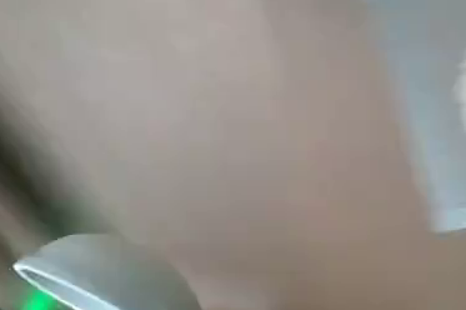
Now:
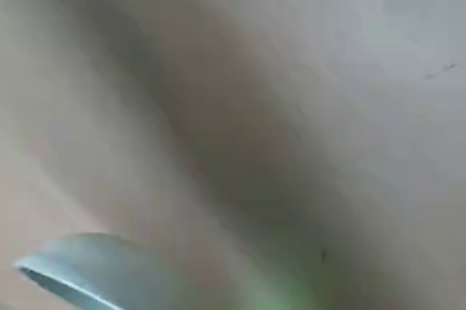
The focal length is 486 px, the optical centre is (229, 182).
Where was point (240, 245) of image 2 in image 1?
[14, 205]
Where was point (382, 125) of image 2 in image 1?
[86, 136]
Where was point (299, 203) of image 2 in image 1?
[47, 179]
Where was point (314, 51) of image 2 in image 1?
[36, 83]
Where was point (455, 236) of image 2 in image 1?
[146, 213]
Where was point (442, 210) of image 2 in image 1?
[134, 195]
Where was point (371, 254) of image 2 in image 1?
[101, 220]
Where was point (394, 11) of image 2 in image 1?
[76, 69]
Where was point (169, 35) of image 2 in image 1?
out of view
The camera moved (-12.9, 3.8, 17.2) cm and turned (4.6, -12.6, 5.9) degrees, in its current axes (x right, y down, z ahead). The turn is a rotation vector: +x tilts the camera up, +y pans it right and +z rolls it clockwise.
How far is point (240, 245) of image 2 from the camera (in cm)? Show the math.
Match in image 1: (14, 205)
Lens distortion: small
With the camera's turn undone = (14, 205) rotated by (-4.6, 12.6, -5.9) degrees = (136, 257)
Parallax in x = 136 - 240 = -104 px
Pixels from centre = 136 - 229 = -93 px
Depth = (focal length * move right - pixels from centre * move ahead) / parallax = (486 * (-12.9) - (-93) * 17.2) / (-104) = (-6269.4 - (-1599.6)) / (-104) = -4669.8 / (-104) = 44.9 cm
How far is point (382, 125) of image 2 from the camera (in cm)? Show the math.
Match in image 1: (86, 136)
Lens distortion: small
With the camera's turn undone = (86, 136) rotated by (-4.6, 12.6, -5.9) degrees = (195, 185)
Parallax in x = 195 - 382 = -187 px
Pixels from centre = 195 - 229 = -34 px
Depth = (focal length * move right - pixels from centre * move ahead) / parallax = (486 * (-12.9) - (-34) * 17.2) / (-187) = (-6269.4 - (-584.8)) / (-187) = -5684.6 / (-187) = 30.4 cm
